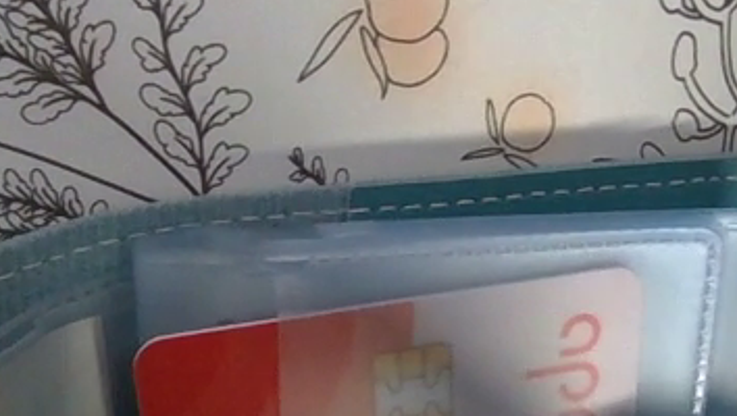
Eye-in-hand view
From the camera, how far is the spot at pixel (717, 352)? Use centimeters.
10.4

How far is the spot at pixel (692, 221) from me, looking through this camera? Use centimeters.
10.0

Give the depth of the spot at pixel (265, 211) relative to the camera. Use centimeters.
9.7

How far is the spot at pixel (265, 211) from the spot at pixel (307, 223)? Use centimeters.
0.5

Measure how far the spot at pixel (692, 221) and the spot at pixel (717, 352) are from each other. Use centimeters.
1.6

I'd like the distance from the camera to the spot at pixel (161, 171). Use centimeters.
9.3

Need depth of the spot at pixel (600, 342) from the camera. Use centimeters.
9.8

